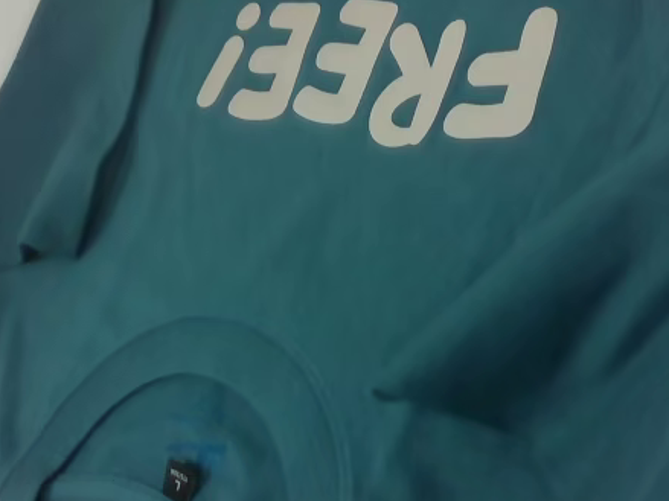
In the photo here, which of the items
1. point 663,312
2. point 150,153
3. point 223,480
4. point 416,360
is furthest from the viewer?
point 150,153

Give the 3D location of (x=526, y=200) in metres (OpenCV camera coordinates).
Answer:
(0.062, -0.016, 0.301)

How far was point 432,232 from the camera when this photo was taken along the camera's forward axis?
320mm

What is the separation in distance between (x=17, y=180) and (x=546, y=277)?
32.6 cm

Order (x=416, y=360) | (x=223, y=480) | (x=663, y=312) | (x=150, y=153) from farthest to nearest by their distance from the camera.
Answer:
(x=150, y=153)
(x=223, y=480)
(x=416, y=360)
(x=663, y=312)

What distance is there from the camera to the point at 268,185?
0.381 meters

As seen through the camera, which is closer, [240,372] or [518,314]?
[518,314]

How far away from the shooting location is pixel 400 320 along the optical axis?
31.5cm

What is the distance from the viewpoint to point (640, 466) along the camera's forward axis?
24.7 cm

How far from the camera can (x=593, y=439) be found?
0.259 metres

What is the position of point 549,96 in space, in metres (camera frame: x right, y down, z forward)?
(0.071, -0.051, 0.311)

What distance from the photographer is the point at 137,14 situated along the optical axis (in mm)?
478

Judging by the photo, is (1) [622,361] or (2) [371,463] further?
(2) [371,463]

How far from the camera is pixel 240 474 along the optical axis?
33.8cm

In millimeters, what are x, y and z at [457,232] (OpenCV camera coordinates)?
(42, -6, 314)

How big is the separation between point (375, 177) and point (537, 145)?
66 millimetres

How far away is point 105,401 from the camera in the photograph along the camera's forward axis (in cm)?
39.8

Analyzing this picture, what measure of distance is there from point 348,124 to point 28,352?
0.198 metres

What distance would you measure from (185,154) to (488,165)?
16.2 centimetres

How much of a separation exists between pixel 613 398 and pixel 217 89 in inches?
9.50

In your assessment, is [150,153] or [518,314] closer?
[518,314]

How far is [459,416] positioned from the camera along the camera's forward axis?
0.286 metres

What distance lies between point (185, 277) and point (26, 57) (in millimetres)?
220
